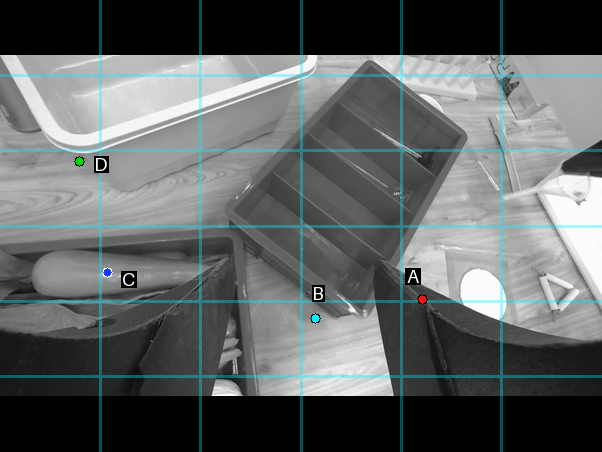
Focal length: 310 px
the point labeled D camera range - 15.5 inches
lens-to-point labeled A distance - 3.7 inches
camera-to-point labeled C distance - 11.4 inches
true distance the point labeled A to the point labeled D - 18.0 inches
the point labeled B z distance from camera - 15.9 inches
